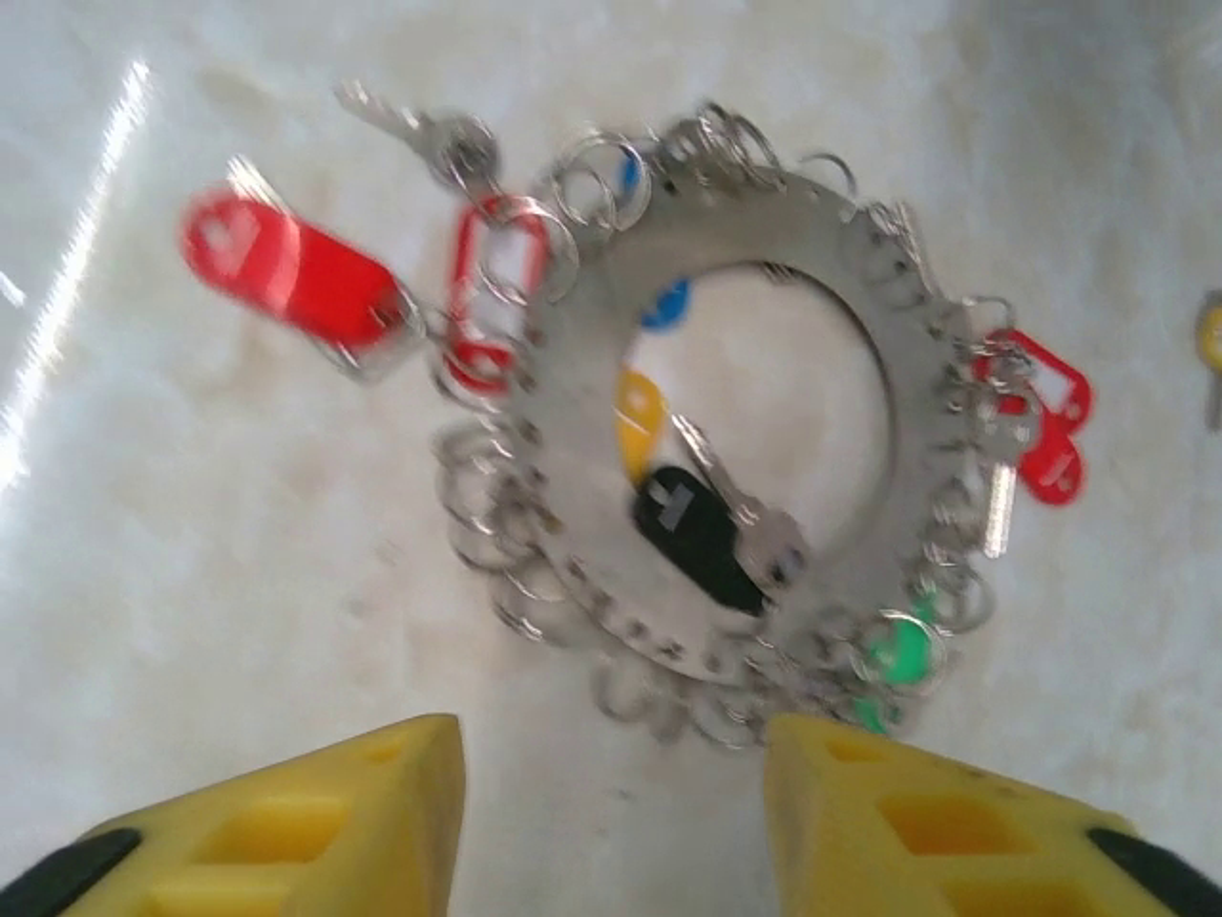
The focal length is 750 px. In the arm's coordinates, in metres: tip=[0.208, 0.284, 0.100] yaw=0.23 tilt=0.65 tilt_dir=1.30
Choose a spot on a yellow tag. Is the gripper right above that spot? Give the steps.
Yellow tag: pixel (638, 402)
Going straight down, the gripper lands at: (482, 654)
Offset right in the image: about 0.039 m
Offset up in the image: about 0.062 m
Image right, in the arm's axes = (cos(yaw), sin(yaw)) = (cos(0.23), sin(0.23)) = (0.974, 0.228)
Image up, in the arm's axes = (-sin(yaw), cos(yaw)) = (-0.228, 0.974)
Move = offset right * image right + offset up * image up = 0.039 * (0.974, 0.228) + 0.062 * (-0.228, 0.974) = (0.024, 0.069) m
Goal = tip + move = (0.208, 0.284) + (0.024, 0.069) = (0.232, 0.353) m
Distance to move = sqrt(0.024^2 + 0.069^2) = 0.073 m
Lined up (within 0.02 m)? 0.073 >= 0.02, so no
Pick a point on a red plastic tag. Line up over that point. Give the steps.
Red plastic tag: pixel (249, 249)
Going straight down, the gripper lands at: (482, 654)
Offset right in the image: about -0.054 m
Offset up in the image: about 0.091 m
Image right, in the arm's axes = (cos(yaw), sin(yaw)) = (cos(0.23), sin(0.23)) = (0.974, 0.228)
Image up, in the arm's axes = (-sin(yaw), cos(yaw)) = (-0.228, 0.974)
Move = offset right * image right + offset up * image up = -0.054 * (0.974, 0.228) + 0.091 * (-0.228, 0.974) = (-0.073, 0.076) m
Goal = tip + move = (0.208, 0.284) + (-0.073, 0.076) = (0.135, 0.360) m
Distance to move = sqrt((-0.073)^2 + 0.076^2) = 0.105 m
Lined up to begin with (within 0.02 m)? 0.105 >= 0.02, so no
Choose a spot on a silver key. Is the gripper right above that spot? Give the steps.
Silver key: pixel (770, 545)
Going straight down, the gripper lands at: (482, 654)
Offset right in the image: about 0.076 m
Offset up in the image: about 0.025 m
Image right, in the arm's axes = (cos(yaw), sin(yaw)) = (cos(0.23), sin(0.23)) = (0.974, 0.228)
Image up, in the arm's axes = (-sin(yaw), cos(yaw)) = (-0.228, 0.974)
Move = offset right * image right + offset up * image up = 0.076 * (0.974, 0.228) + 0.025 * (-0.228, 0.974) = (0.068, 0.042) m
Goal = tip + move = (0.208, 0.284) + (0.068, 0.042) = (0.276, 0.326) m
Distance to move = sqrt(0.068^2 + 0.042^2) = 0.080 m
Lined up (within 0.02 m)? 0.080 >= 0.02, so no
